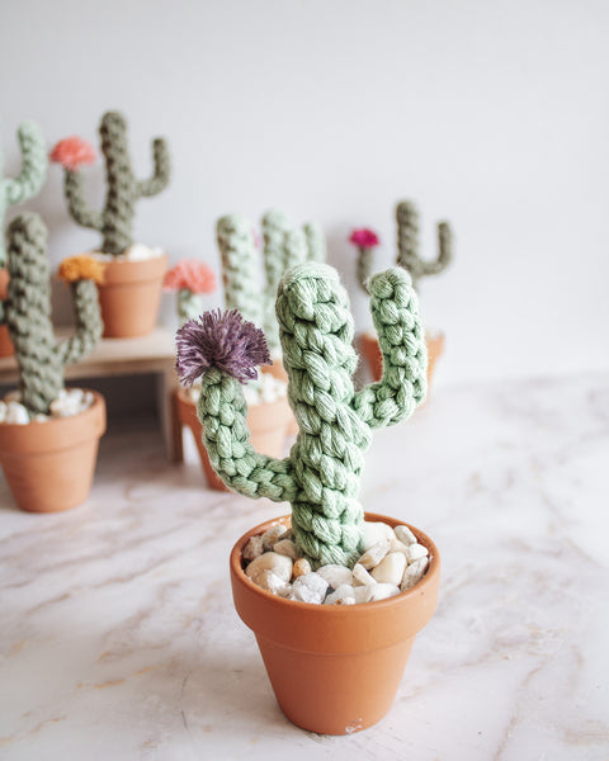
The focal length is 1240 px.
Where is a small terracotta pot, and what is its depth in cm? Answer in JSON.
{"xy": [334, 646], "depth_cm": 41.5}
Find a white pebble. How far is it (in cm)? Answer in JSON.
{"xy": [270, 565], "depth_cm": 44.3}
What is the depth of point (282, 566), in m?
0.442
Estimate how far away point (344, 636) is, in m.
0.414
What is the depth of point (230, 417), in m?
0.437
